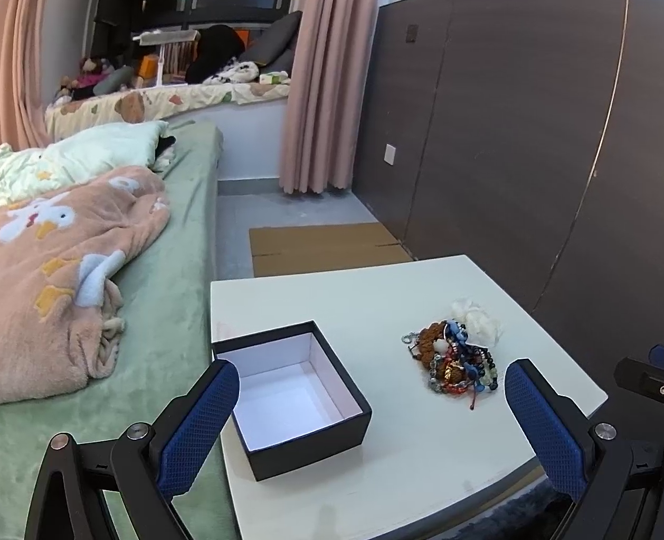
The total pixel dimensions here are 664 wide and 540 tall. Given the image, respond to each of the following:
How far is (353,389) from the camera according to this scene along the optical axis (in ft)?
0.845

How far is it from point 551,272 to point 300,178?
137.8 centimetres

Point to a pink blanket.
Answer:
(46, 270)

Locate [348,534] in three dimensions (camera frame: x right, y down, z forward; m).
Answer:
(0.005, 0.204, 0.190)

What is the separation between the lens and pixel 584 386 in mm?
304

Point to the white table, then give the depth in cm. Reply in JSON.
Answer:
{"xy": [410, 455], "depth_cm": 25.5}

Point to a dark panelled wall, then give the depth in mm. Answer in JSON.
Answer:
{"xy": [552, 111], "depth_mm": 627}

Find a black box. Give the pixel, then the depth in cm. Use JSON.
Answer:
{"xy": [291, 397], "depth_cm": 30.2}

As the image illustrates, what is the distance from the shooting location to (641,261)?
456 mm

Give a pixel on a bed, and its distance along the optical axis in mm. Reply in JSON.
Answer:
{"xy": [167, 301], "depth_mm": 403}

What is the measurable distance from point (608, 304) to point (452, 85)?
35.71 inches

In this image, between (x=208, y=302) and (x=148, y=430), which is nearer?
(x=148, y=430)

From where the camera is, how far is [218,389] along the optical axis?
0.094 m

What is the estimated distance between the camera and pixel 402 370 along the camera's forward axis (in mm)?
344

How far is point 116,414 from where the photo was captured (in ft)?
0.825

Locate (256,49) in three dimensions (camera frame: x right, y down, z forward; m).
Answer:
(-0.515, -1.358, 1.657)

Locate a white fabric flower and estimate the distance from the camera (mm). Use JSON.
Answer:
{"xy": [476, 318], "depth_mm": 346}

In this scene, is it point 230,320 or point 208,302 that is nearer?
point 230,320

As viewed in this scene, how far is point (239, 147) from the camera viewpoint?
1687 mm

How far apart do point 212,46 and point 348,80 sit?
35.40 inches

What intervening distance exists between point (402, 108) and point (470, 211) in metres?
0.652

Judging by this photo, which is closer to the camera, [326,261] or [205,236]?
[205,236]

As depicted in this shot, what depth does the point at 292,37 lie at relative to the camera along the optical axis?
1608 mm
